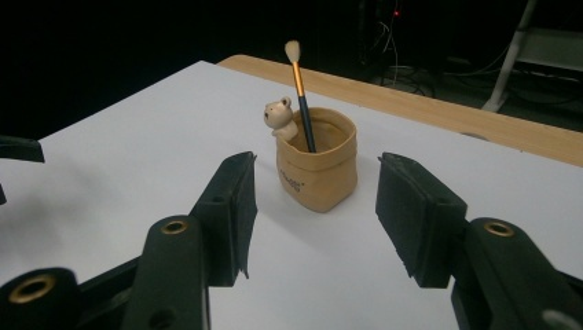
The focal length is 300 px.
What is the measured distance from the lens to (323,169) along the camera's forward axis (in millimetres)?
258

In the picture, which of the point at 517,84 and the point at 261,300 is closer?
the point at 261,300

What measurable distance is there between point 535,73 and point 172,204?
2076 mm

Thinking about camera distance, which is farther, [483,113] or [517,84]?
[517,84]

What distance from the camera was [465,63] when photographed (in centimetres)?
179.7

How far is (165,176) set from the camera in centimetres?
37.9

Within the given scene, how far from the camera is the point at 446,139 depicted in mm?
355

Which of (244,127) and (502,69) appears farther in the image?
(502,69)

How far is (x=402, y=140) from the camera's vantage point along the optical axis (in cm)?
36.4

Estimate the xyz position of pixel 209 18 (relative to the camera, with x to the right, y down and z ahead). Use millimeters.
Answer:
(-272, -498, 1003)

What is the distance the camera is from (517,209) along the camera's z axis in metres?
0.267

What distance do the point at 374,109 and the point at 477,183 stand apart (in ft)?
0.669

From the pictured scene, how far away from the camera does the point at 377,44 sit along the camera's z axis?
1.847 m

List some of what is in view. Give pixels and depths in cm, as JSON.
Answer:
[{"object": "thin brush", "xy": [299, 83], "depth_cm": 29.5}, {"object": "small pouch cup", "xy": [316, 167], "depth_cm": 25.6}]

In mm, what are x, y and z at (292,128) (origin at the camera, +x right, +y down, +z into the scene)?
(2, -34, 275)

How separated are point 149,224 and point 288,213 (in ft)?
0.499

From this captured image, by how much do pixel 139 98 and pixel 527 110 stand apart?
1.725 metres

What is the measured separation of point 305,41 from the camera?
142.7 centimetres
